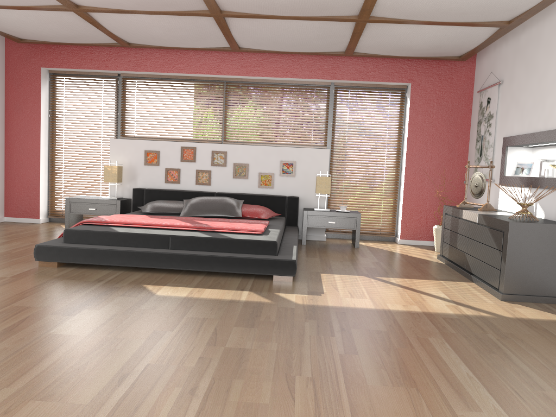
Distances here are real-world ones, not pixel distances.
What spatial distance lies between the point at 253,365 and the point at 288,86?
4.86m

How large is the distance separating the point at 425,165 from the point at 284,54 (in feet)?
7.68

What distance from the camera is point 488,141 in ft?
18.2

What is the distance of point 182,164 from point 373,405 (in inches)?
194

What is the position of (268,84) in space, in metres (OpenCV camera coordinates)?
(-0.13, -1.66, 6.49)

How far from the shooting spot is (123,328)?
266 cm

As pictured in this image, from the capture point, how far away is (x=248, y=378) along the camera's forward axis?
2105 mm

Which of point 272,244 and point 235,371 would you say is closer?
point 235,371

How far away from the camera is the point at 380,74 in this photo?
6232 mm

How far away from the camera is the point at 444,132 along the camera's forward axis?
6.25 meters

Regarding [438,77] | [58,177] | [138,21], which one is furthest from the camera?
[58,177]

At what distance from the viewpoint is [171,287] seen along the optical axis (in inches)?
141

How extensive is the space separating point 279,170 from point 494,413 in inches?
183

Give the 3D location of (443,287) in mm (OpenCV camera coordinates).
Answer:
(1380, 660, 4020)

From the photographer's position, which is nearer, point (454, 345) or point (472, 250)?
point (454, 345)

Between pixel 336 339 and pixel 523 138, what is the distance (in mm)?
3216

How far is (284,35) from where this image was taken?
16.8 feet

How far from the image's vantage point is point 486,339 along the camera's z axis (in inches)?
110

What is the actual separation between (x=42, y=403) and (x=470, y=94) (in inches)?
234

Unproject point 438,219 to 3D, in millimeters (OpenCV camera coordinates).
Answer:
(2122, 147, 6348)

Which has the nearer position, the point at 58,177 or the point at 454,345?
the point at 454,345

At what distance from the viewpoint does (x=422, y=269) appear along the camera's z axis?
15.6ft

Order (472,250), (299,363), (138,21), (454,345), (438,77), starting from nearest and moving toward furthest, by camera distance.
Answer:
(299,363) < (454,345) < (472,250) < (138,21) < (438,77)
